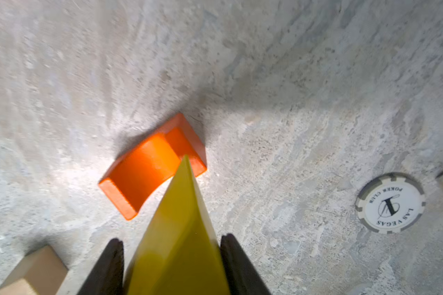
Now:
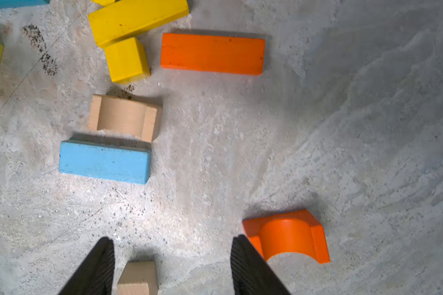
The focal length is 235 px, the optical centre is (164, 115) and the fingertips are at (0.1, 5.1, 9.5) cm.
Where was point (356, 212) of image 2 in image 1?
[244, 87]
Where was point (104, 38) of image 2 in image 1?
out of view
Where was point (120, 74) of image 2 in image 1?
out of view
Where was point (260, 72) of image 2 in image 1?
out of view
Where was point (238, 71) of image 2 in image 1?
out of view
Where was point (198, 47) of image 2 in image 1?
out of view
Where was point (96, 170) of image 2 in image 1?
out of view
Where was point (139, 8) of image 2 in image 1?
out of view
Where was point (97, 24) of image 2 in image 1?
out of view
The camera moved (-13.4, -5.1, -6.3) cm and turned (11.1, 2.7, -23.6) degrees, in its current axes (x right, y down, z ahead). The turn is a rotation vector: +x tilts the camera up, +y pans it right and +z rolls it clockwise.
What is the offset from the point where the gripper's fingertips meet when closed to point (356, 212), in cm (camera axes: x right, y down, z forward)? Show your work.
Same point in image 1: (244, 87)
Lens distortion: small
With the camera's turn undone = (244, 87) rotated by (-11.1, -2.7, 23.6) degrees = (228, 163)
Shift in x = 228 - 356 = -128 px
Pixels from centre = 228 - 164 = 64 px
Depth = (focal length · move right - pixels from centre · move ahead) / shift = (235 · (-13.4) - 64 · (-6.3)) / (-128) = (-3149 - (-403.2)) / (-128) = -2745.8 / (-128) = 21.5 cm
Right of the camera ≈ 17.7 cm
Down from the camera ≈ 8.3 cm
Offset = (right, down, depth) - fingertips = (17.7, 8.3, 21.5) - (0.1, 5.1, 9.5) = (17.6, 3.2, 12.0) cm
Would the fingertips close on that exact spot? no
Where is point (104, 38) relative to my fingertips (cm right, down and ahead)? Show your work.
Same point in image 1: out of view, so can't triangulate
Depth ≈ 21.7 cm
Right of the camera ≈ -5.5 cm
Down from the camera ≈ -6.7 cm
Offset = (right, down, depth) - fingertips = (-5.5, -6.7, 21.7) - (0.1, 5.1, 9.5) = (-5.6, -11.8, 12.2) cm
Would the fingertips close on that exact spot? no
